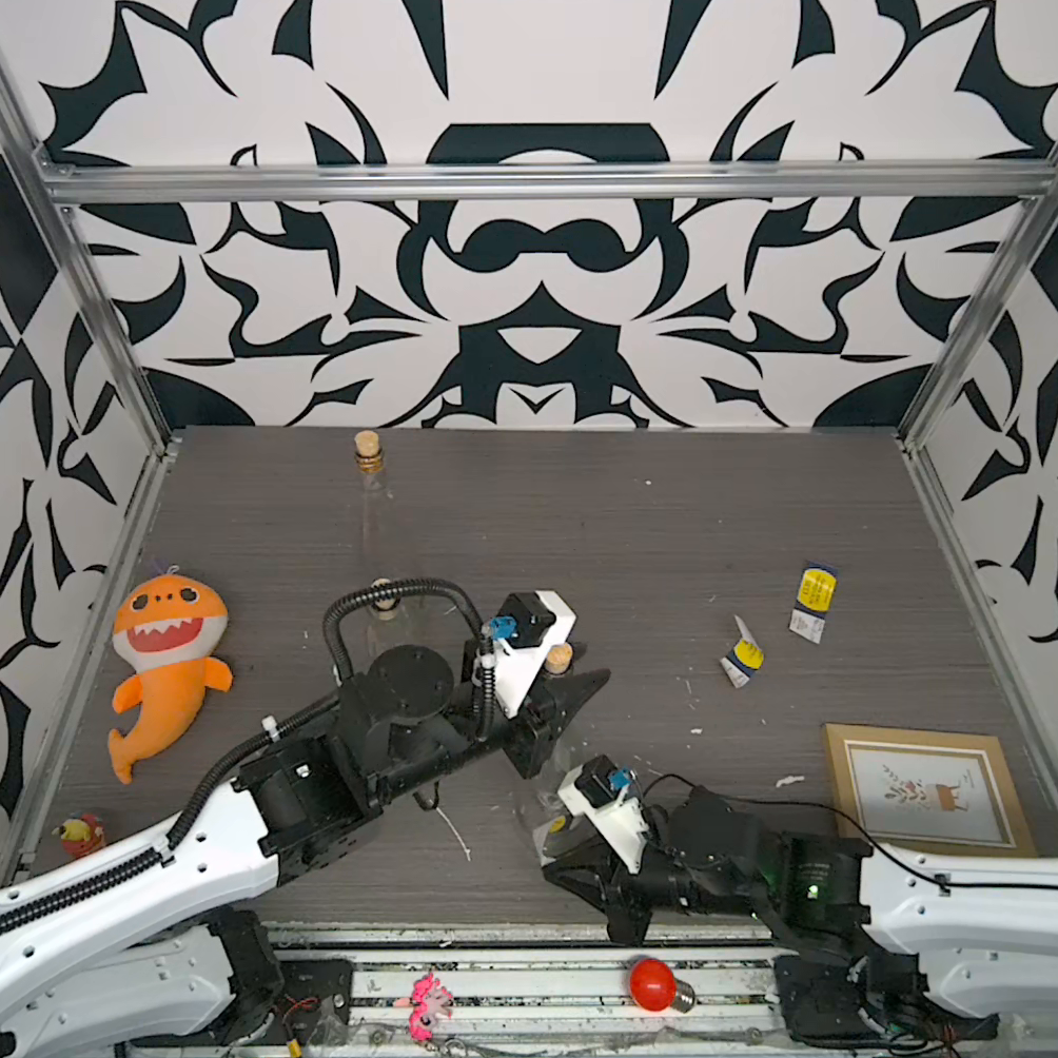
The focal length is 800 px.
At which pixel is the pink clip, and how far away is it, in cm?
(431, 1003), 75.1 cm
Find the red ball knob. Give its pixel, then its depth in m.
(653, 985), 0.737 m
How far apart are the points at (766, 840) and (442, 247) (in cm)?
78.3
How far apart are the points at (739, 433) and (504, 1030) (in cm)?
88.1
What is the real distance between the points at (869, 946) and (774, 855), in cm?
8.4
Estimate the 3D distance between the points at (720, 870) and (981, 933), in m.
0.17
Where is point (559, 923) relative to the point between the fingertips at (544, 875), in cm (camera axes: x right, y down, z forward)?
1.8, 7.5, 5.9
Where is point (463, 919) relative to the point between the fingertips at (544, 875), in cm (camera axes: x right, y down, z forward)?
-7.9, 7.4, 6.5
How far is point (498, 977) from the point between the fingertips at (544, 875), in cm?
12.8
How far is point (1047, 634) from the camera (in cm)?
98.2
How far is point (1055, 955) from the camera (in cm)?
50.7
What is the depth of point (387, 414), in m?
1.24
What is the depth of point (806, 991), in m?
0.76
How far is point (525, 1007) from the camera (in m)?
0.77
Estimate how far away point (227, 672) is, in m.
0.94
